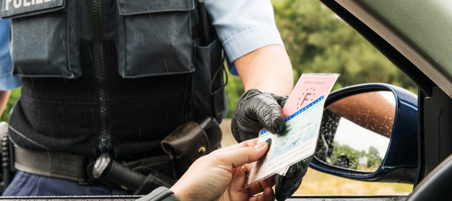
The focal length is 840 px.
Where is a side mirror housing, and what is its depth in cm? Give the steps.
Pixel: (370, 134)
Edge pixels: (316, 148), (417, 122)
Size in the image = √((417 − 316)² + (148 − 122)²) = 104 px
Actual size ≈ 16.7 cm
Depth = focal length × actual size ÷ size in the image = 840 × 16.7 ÷ 104 = 134.9 cm
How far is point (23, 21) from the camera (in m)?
1.690
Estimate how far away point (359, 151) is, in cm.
138.0
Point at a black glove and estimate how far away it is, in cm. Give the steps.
Pixel: (257, 115)
Edge pixels: (231, 129), (287, 97)
Size in the image = √((287 − 231)² + (129 − 97)²) = 64 px
Actual size ≈ 10.2 cm
Depth = focal length × actual size ÷ size in the image = 840 × 10.2 ÷ 64 = 133.9 cm
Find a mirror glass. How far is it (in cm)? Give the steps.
Pixel: (357, 131)
Edge pixels: (330, 164), (389, 91)
Size in the image = √((389 − 330)² + (164 − 91)²) = 94 px
Actual size ≈ 15.5 cm
Depth = focal length × actual size ÷ size in the image = 840 × 15.5 ÷ 94 = 138.5 cm
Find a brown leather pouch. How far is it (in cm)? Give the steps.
Pixel: (192, 142)
Edge pixels: (170, 157), (218, 123)
Size in the image = √((218 − 170)² + (157 − 123)²) = 59 px
Actual size ≈ 12.0 cm
Depth = focal length × actual size ÷ size in the image = 840 × 12.0 ÷ 59 = 170.8 cm
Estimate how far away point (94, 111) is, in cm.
166.2
